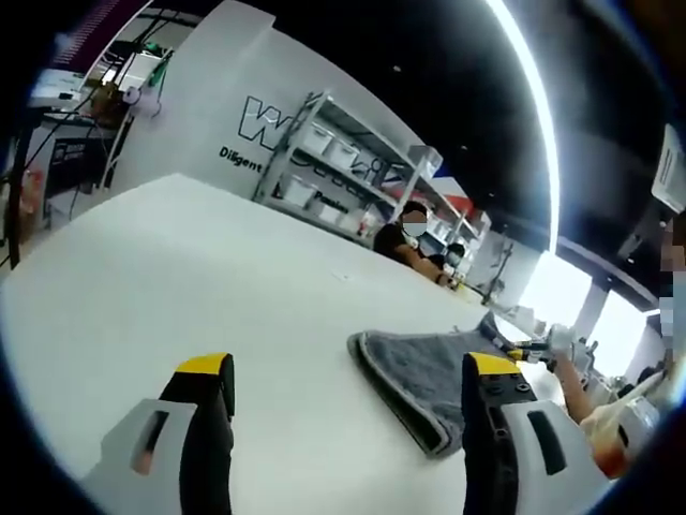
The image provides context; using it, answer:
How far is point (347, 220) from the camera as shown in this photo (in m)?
2.54

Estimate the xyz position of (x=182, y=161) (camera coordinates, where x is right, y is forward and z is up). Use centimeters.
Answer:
(-170.4, 174.9, 99.5)

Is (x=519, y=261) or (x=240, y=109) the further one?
(x=519, y=261)

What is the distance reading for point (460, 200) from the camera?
4.57 metres

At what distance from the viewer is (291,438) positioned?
9.5 cm

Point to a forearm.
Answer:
(573, 392)

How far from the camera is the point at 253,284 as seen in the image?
0.820ft

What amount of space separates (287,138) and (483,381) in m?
2.63

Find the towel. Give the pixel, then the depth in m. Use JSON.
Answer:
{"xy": [423, 376], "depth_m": 0.218}

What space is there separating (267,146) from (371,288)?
2344 millimetres

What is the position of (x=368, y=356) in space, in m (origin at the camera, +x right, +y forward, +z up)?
(0.021, 0.207, -0.097)

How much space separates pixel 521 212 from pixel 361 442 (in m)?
5.25

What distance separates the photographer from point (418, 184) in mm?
3199

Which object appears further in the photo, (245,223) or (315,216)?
(315,216)

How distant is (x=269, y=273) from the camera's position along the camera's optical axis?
307 mm

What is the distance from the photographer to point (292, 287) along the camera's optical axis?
30.1 cm

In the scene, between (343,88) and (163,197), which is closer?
(163,197)

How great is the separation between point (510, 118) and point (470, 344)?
2.74m

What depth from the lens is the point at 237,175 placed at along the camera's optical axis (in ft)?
7.16
